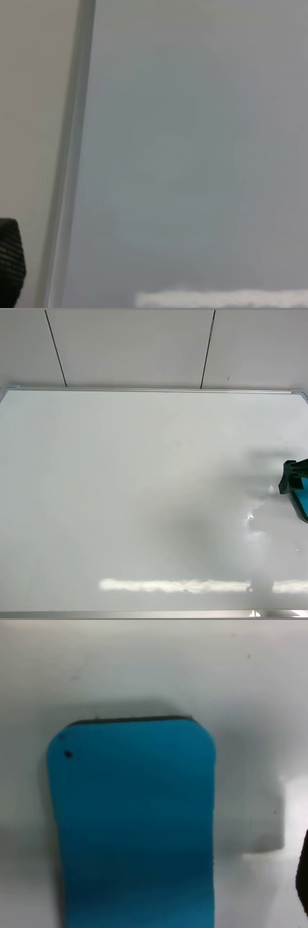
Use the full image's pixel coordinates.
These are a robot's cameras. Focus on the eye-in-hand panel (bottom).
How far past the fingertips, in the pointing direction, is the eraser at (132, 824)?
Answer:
About 0.6 inches.
